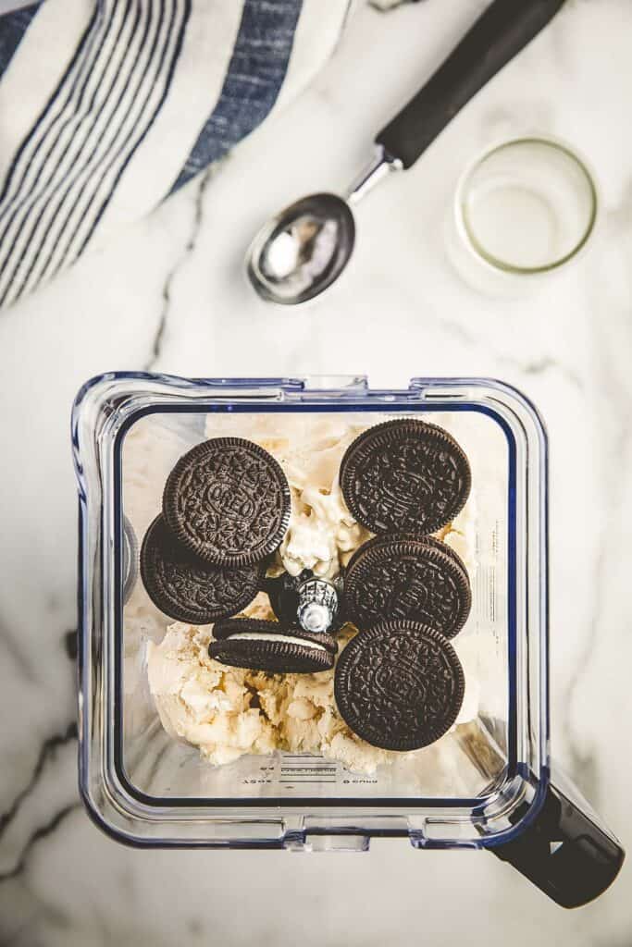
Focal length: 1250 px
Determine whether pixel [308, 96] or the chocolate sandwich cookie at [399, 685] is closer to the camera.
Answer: The chocolate sandwich cookie at [399, 685]
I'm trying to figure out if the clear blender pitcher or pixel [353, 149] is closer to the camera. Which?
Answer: The clear blender pitcher
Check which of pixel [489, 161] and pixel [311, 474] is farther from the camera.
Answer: Pixel [489, 161]
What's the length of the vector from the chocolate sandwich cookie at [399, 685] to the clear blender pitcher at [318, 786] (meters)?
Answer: About 0.046 m
